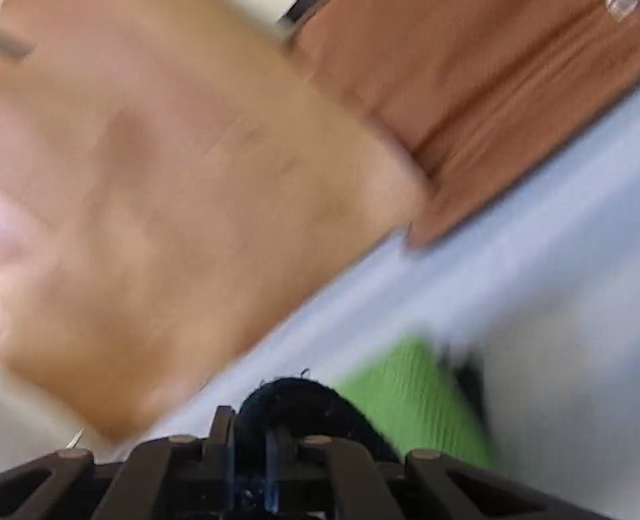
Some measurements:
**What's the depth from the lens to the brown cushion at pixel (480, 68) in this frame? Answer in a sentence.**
The brown cushion at pixel (480, 68) appears at a camera distance of 41.3 centimeters.

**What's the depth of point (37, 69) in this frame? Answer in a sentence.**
Point (37, 69) appears at a camera distance of 48.4 centimeters.

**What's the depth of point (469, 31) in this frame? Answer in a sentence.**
Point (469, 31) appears at a camera distance of 40.5 centimeters.

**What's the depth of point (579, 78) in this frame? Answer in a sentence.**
Point (579, 78) appears at a camera distance of 35.0 centimeters.

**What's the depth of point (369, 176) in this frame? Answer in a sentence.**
Point (369, 176) appears at a camera distance of 47.5 centimeters.

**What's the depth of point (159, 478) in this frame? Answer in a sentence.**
Point (159, 478) appears at a camera distance of 7.2 centimeters.

